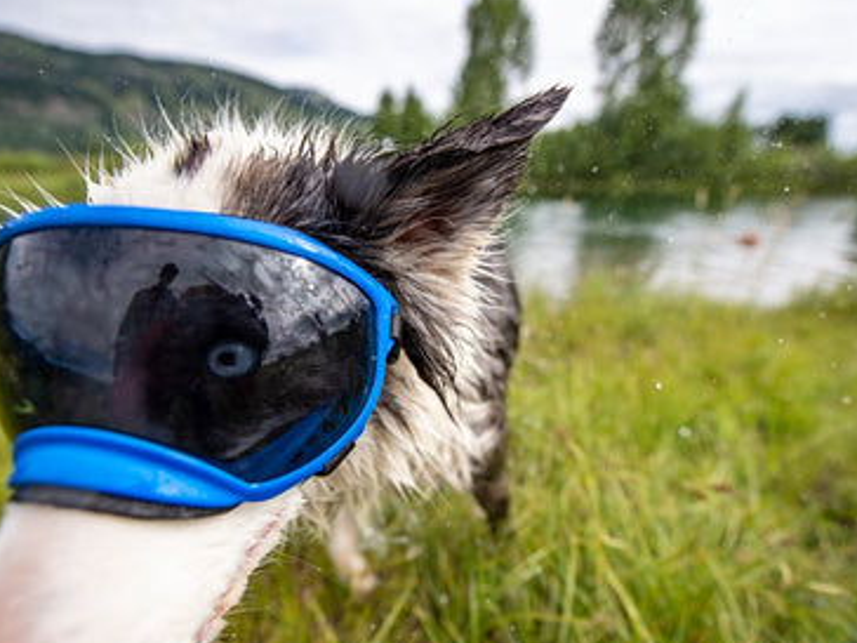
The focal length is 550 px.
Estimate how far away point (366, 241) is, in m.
0.231
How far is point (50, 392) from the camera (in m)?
0.181
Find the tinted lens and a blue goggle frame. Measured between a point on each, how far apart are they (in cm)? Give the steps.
Tinted lens: pixel (177, 345), depth ≈ 18.1 cm
Blue goggle frame: pixel (163, 460), depth ≈ 17.5 cm
Difference across the image ≈ 3.7 cm
Depth difference = 18.1 - 17.5 = 0.6 cm
Total distance = sqrt(difference across the image^2 + depth difference^2) = sqrt(3.7^2 + 0.6^2) = 3.7 cm
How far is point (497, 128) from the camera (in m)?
0.219
